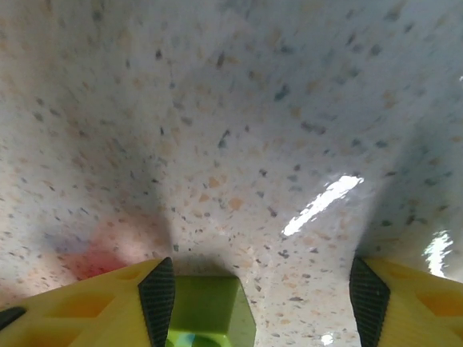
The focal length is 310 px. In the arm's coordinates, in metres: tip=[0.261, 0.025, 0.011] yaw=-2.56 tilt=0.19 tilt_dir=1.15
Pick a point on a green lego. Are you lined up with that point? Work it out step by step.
Green lego: at (204, 313)
Going straight down, the gripper lands at: (264, 262)
Offset right in the picture ≈ -0.017 m
Offset up in the picture ≈ -0.011 m
Picture right, in the arm's axes = (cos(yaw), sin(yaw)) = (cos(-2.56), sin(-2.56)) = (-0.836, -0.549)
Picture up, in the arm's axes = (-sin(yaw), cos(yaw)) = (0.549, -0.836)
Move = offset right * picture right + offset up * picture up = -0.017 * (-0.836, -0.549) + (-0.011) * (0.549, -0.836) = (0.008, 0.019) m
Goal = tip + move = (0.261, 0.025) + (0.008, 0.019) = (0.269, 0.044) m
Distance to move = sqrt(0.008^2 + 0.019^2) = 0.021 m
Lined up (within 0.02 m)? 0.021 >= 0.02, so no
